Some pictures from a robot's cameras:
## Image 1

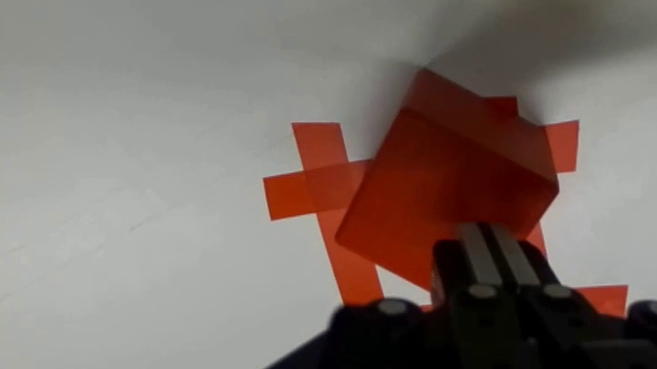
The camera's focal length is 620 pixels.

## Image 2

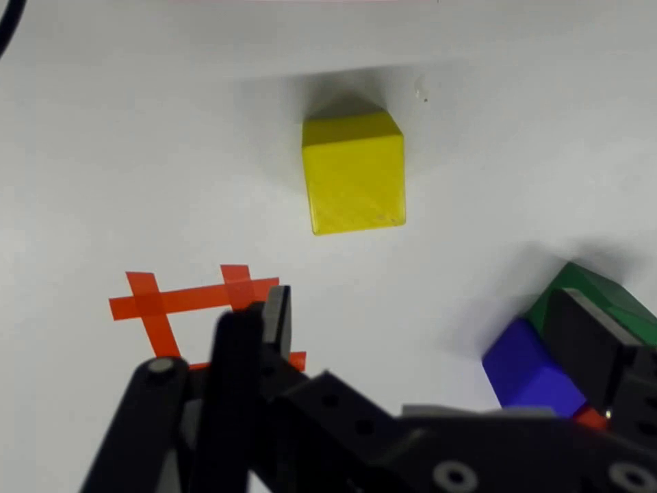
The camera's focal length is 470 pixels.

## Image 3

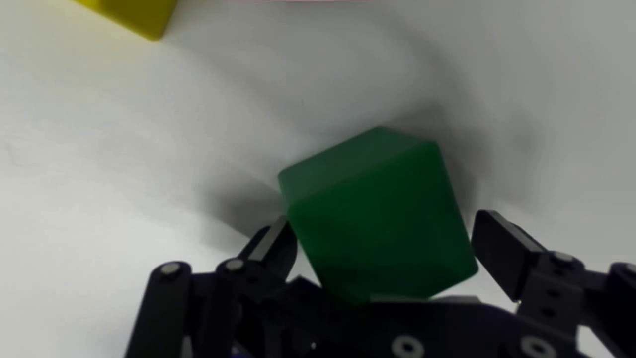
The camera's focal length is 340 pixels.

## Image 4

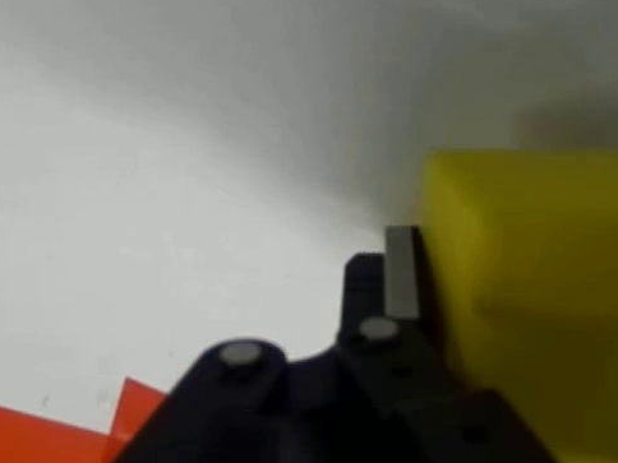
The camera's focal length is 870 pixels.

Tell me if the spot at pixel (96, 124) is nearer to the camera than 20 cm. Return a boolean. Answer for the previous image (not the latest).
True
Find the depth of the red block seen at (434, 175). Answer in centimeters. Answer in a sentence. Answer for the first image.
Relative to the camera, the red block seen at (434, 175) sits at a depth of 17.6 cm.
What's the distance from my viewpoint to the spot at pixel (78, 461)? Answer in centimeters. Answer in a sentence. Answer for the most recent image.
The range from the camera to the spot at pixel (78, 461) is 20.5 cm.
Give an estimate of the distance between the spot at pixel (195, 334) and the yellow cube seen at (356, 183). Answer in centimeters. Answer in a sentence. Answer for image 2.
In the real scene, the spot at pixel (195, 334) and the yellow cube seen at (356, 183) are separated by 18.0 cm, point to point.
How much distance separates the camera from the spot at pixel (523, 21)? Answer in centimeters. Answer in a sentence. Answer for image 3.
The camera sees the spot at pixel (523, 21) at a depth of 14.8 cm.
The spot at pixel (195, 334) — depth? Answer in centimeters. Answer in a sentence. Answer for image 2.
The spot at pixel (195, 334) is at a depth of 34.0 cm.
